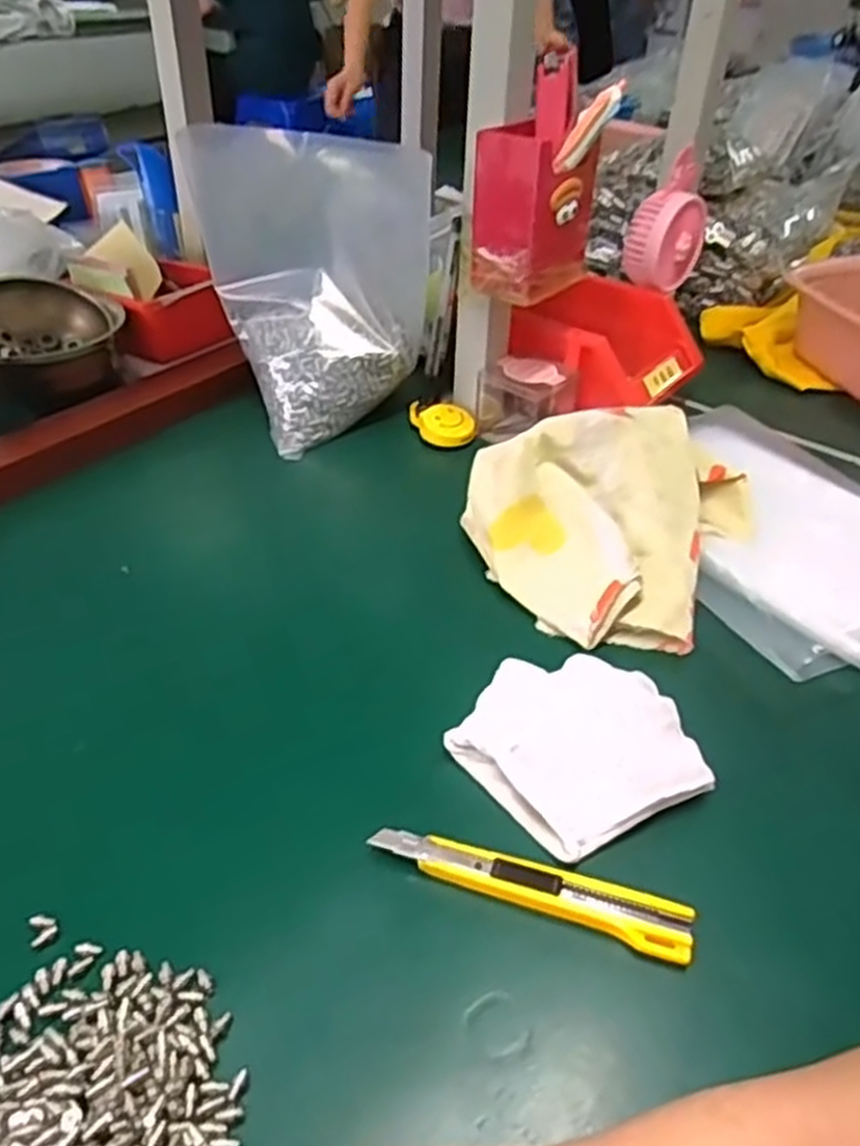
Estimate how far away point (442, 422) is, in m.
0.636
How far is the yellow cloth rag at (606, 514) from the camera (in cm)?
50.4
